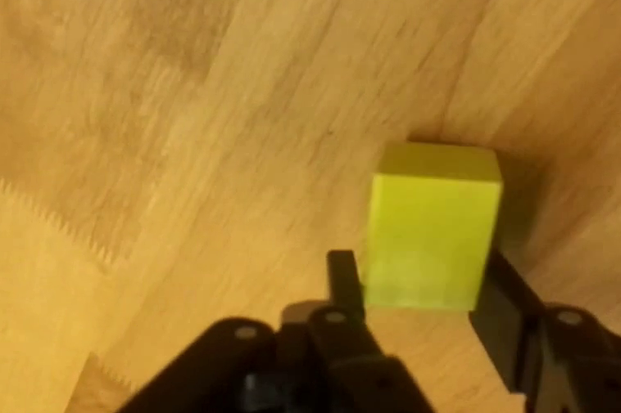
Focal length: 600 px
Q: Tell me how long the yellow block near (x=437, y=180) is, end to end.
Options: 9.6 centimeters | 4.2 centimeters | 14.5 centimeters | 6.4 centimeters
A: 4.2 centimeters
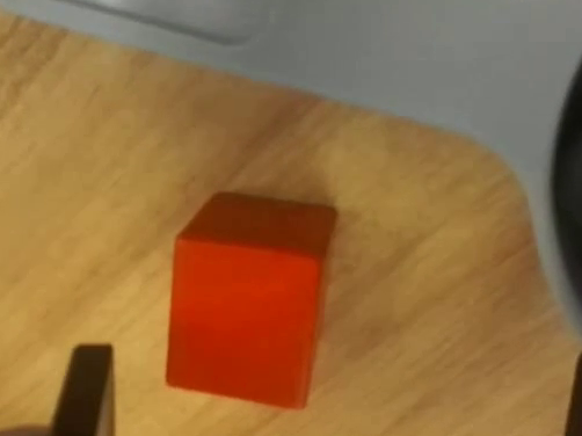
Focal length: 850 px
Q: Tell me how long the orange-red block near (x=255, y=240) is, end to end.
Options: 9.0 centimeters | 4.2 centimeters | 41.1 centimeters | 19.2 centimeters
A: 4.2 centimeters
